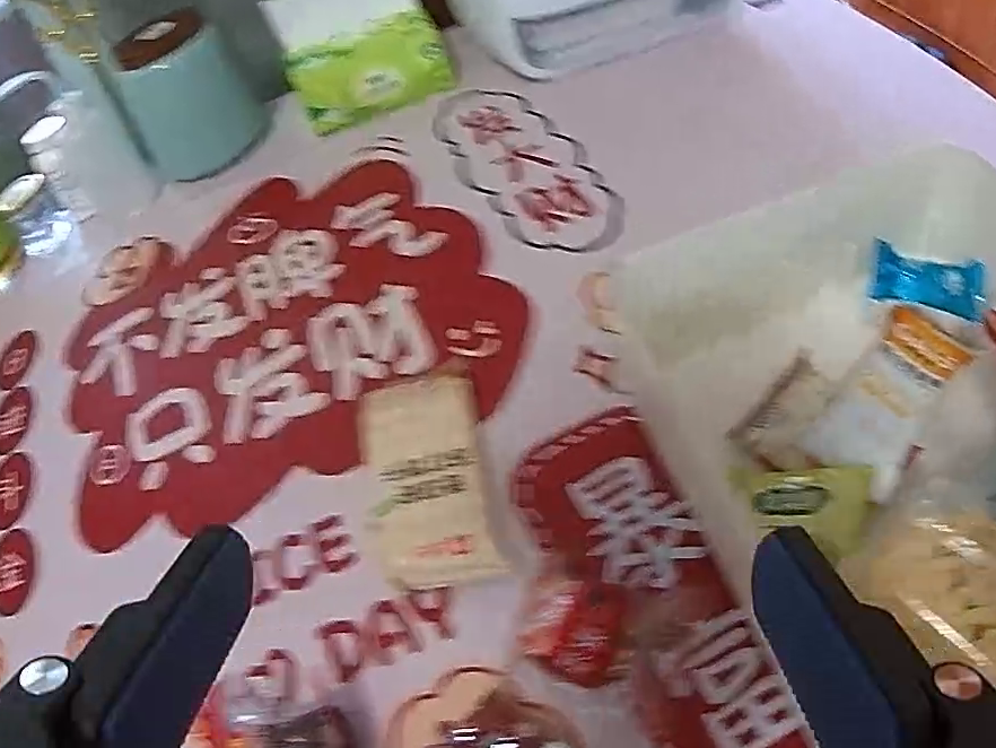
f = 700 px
Prompt: Which side edge of the image is the small red packet @ <573, 628> not nearer to than the brown packet @ <285, 747>, right or left?
Response: left

Prompt: To give the brown packet @ <285, 747> more sideways clearance from the small red packet @ <573, 628>, which way should the brown packet @ <285, 747> be slid in the image, right or left?
Response: left

